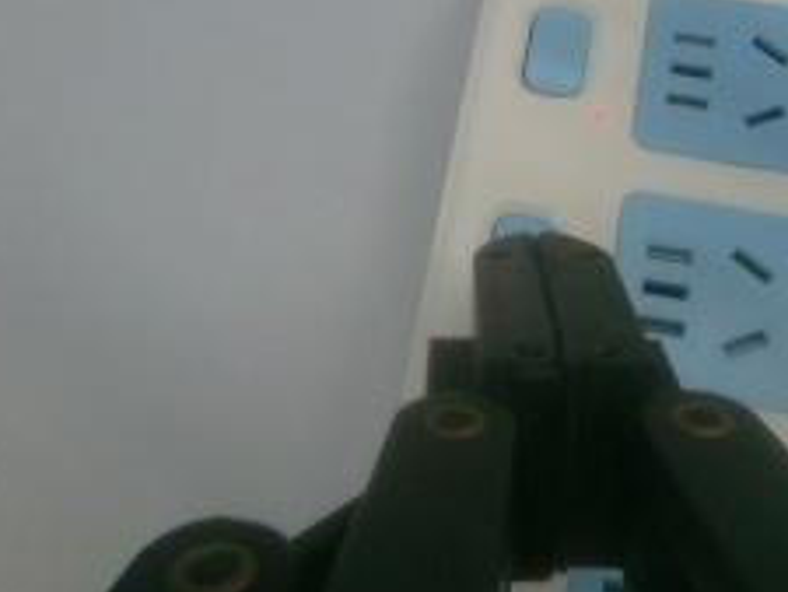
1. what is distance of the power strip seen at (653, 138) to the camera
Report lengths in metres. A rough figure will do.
Close to 0.14 metres.
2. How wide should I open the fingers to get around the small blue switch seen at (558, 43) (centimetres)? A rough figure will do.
Around 1 centimetre, I'd say.
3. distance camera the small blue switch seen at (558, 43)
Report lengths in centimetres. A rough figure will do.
It's 15 centimetres away.
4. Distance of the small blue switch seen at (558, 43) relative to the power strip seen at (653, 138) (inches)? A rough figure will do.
Around 1 inch.
